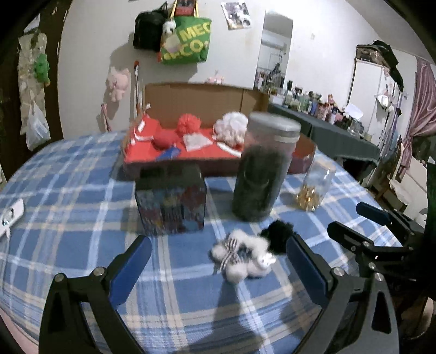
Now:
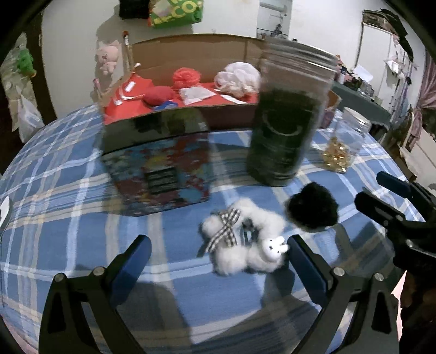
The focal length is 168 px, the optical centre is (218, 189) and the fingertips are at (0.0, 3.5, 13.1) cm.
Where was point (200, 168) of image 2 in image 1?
[199, 208]
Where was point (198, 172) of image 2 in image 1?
[197, 209]
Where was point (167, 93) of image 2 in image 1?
[173, 138]
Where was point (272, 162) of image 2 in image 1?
[249, 205]
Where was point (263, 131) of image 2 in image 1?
[243, 183]
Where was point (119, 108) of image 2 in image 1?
[134, 148]
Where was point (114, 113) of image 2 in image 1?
[130, 153]
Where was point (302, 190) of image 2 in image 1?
[269, 225]
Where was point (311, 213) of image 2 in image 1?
[275, 241]
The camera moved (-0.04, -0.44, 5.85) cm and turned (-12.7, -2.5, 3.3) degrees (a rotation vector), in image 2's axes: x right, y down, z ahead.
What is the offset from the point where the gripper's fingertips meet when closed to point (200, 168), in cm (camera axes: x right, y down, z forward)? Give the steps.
Match in image 1: (199, 208)
Lens distortion: small
Without the rotation = (199, 208) rotated by (12.7, 2.5, -3.3) degrees = (206, 171)
Disparity in x = 206 - 200 = 6 px, too small to triangulate
Depth by eye ~ 11.2 cm
Right of the camera = (x - centre x) * depth / focal length = (200 - 218) * 11.2 / 168 = -1.2 cm
Down from the camera = (y - centre y) * depth / focal length = (168 - 189) * 11.2 / 168 = -1.4 cm
Offset = (right, down, depth) - fingertips = (-1.2, -1.4, 11.2) - (0.0, 3.5, 13.1) = (-1.2, -4.9, -1.9) cm
Between the fingers? no
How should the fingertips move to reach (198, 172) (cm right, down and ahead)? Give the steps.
Match in image 1: (197, 209)
Lens distortion: small
Without the rotation = (197, 209) rotated by (12.7, 2.5, -3.3) degrees = (205, 173)
Disparity in x = 205 - 198 = 7 px, too small to triangulate
Depth by eye ~ 11.4 cm
Right of the camera = (x - centre x) * depth / focal length = (198 - 218) * 11.4 / 168 = -1.4 cm
Down from the camera = (y - centre y) * depth / focal length = (172 - 189) * 11.4 / 168 = -1.2 cm
Offset = (right, down, depth) - fingertips = (-1.4, -1.2, 11.4) - (0.0, 3.5, 13.1) = (-1.4, -4.7, -1.7) cm
Between the fingers? no
